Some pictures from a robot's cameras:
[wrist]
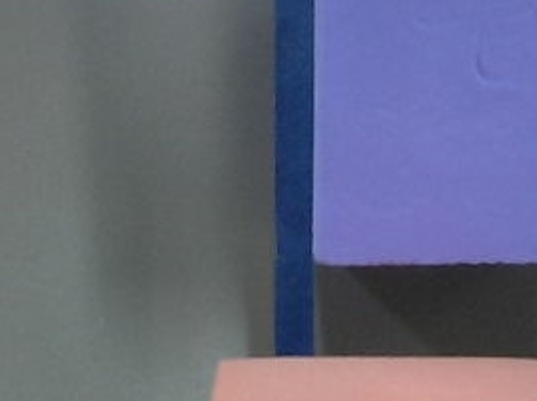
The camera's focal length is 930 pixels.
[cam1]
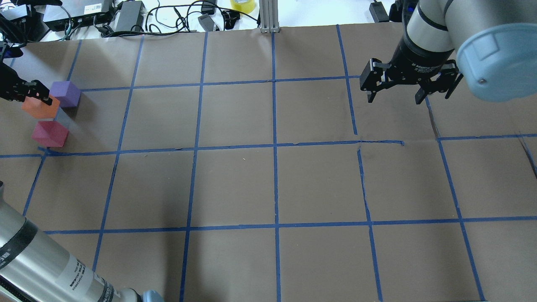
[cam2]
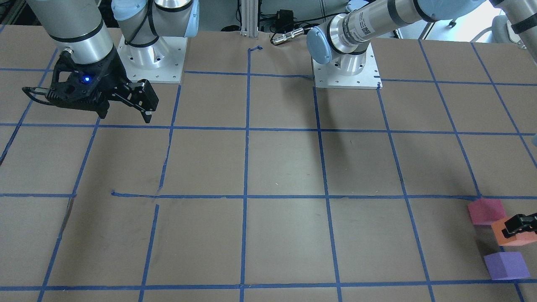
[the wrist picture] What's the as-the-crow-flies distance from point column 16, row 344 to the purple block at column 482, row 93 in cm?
13.5
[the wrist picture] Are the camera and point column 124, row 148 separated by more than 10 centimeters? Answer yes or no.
Yes
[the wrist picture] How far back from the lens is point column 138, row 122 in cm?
23.2
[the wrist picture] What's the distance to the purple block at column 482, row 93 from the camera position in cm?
16.5
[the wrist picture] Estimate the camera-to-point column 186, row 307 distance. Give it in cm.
23.3
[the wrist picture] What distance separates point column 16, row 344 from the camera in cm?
23.6
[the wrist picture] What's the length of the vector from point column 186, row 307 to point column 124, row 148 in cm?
4.2
